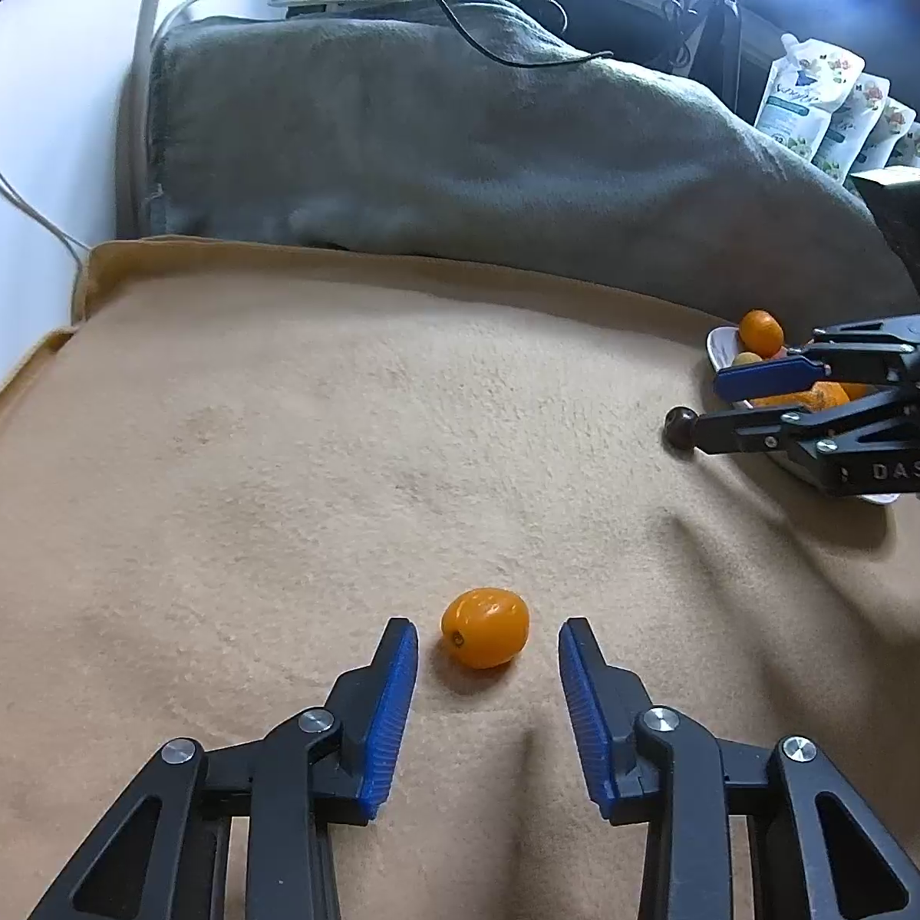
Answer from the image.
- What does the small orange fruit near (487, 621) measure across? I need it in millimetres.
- I'd say 25 mm.
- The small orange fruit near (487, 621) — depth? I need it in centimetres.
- 12.9 cm.
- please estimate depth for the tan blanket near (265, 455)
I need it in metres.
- The camera is 0.172 m from the tan blanket near (265, 455).
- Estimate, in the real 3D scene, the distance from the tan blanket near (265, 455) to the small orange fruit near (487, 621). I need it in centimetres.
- About 11.2 cm apart.
